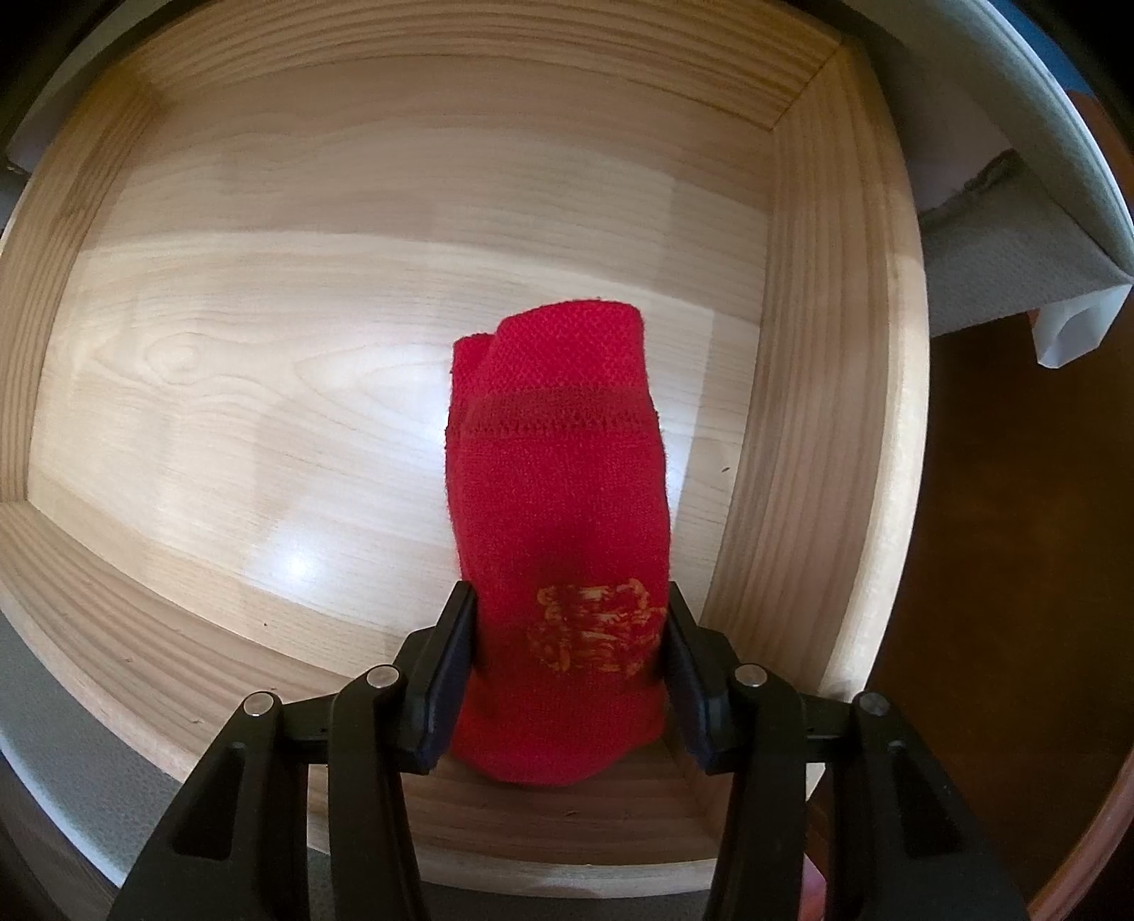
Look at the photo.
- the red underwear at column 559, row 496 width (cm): 4.6
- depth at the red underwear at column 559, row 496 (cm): 8.4
